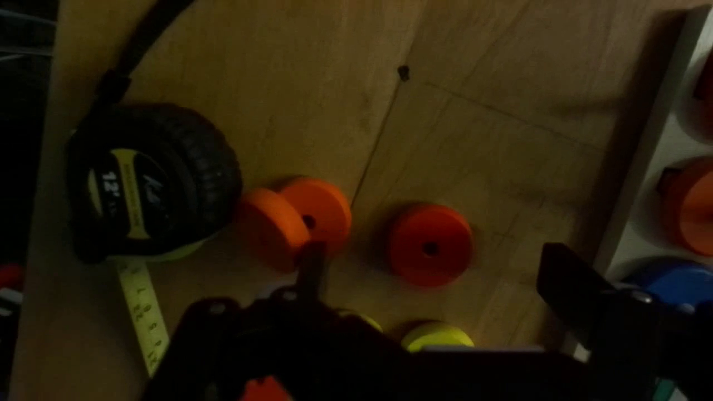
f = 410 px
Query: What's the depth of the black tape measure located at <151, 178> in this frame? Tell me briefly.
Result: 0.149 m, roughly.
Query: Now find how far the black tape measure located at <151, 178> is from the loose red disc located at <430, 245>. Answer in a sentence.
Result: My estimate is 0.113 m.
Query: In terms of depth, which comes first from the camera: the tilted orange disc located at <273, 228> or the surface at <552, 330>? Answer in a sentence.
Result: The tilted orange disc located at <273, 228> is closer to the camera.
